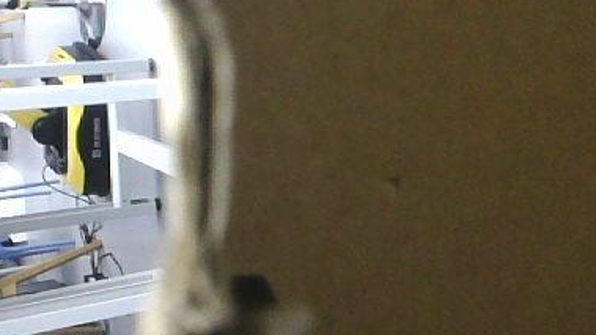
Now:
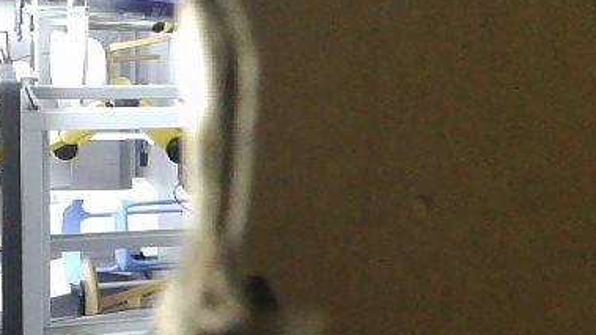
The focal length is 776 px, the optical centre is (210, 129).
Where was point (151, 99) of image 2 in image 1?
[11, 80]
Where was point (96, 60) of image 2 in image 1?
out of view
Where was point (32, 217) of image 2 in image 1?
out of view
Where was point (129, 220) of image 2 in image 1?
out of view
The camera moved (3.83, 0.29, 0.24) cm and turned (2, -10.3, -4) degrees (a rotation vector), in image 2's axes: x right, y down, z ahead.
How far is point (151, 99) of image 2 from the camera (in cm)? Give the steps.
In image 1: (11, 80)
Lens distortion: small
Corrected for the turn = (11, 80) rotated by (-2, 10.3, 4) degrees = (158, 100)
Parallax in x = 158 - 151 = 7 px, too small to triangulate
Estimated depth ≈ 343.5 cm
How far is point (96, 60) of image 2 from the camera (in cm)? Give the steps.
In image 1: out of view, so can't triangulate
Estimated depth ≈ 633.7 cm
